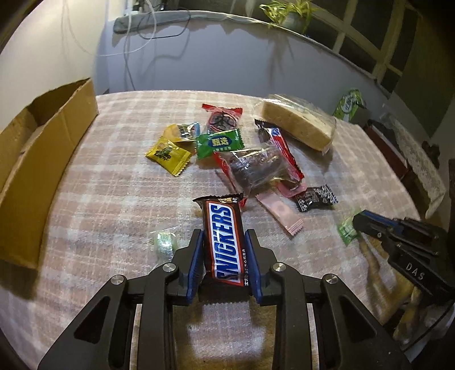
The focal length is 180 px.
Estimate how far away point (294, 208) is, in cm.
15.9
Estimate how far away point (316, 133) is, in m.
0.195
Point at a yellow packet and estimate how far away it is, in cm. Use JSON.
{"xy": [165, 153], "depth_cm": 16.3}
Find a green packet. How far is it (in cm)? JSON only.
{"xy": [226, 140], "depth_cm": 16.7}
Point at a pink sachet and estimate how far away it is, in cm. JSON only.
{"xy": [281, 212], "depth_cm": 14.8}
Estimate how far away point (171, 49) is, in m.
0.486
